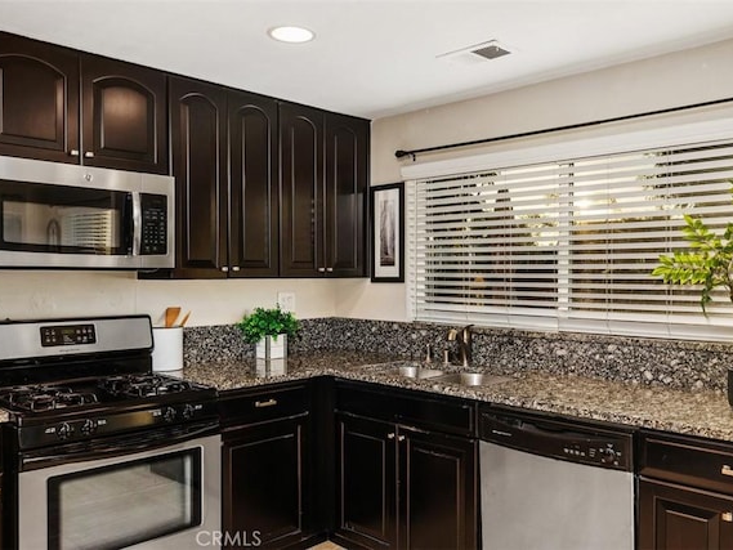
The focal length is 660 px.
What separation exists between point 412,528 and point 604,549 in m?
0.94

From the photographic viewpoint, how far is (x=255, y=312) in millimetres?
3669

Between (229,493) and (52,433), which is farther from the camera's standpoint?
(229,493)

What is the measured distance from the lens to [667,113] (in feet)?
9.11

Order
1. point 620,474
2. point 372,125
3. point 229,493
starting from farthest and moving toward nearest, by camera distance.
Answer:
point 372,125 → point 229,493 → point 620,474

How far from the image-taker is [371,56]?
279 centimetres

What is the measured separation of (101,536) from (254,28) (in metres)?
1.98

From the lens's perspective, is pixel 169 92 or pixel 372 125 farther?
pixel 372 125

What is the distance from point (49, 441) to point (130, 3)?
153 cm

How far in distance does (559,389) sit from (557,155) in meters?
1.12

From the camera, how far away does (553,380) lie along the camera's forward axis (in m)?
2.92

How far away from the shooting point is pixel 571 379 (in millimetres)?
2963

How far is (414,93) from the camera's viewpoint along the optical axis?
3388 millimetres

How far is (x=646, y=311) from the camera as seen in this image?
287cm

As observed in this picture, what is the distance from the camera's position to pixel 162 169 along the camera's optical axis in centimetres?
301

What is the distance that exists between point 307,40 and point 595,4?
1.08m

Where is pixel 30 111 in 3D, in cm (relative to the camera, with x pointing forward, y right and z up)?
(260, -131, 64)

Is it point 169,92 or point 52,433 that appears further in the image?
point 169,92

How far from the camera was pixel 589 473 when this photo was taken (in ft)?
7.66

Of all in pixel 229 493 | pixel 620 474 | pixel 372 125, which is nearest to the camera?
pixel 620 474

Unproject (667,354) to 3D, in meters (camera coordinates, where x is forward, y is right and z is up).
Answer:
(2.75, 1.26, -0.33)

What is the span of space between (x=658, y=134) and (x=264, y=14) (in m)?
1.68

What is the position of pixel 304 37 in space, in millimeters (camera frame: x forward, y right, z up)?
(2581, -241, 923)
